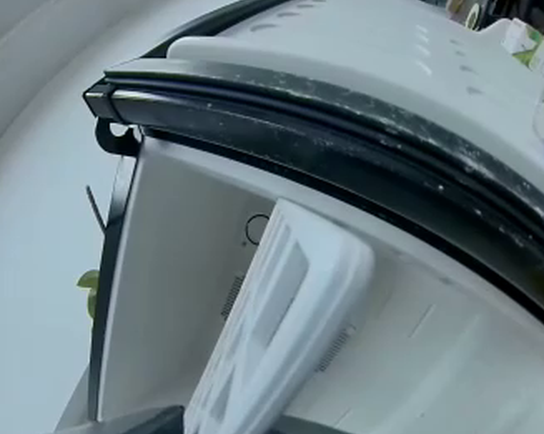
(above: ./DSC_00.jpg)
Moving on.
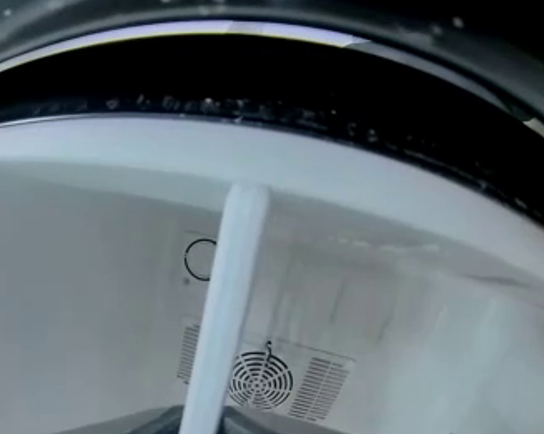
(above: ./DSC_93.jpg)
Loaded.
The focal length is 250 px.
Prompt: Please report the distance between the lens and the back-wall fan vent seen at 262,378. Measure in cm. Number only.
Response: 23.6

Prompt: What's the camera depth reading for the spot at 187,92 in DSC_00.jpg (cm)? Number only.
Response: 12.6

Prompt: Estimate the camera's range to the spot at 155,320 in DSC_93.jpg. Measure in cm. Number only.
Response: 22.8

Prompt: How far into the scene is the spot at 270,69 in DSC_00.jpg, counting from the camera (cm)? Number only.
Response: 12.3

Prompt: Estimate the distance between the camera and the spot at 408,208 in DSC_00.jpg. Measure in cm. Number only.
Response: 11.2

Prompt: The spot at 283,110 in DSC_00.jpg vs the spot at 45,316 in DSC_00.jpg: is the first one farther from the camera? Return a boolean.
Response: False

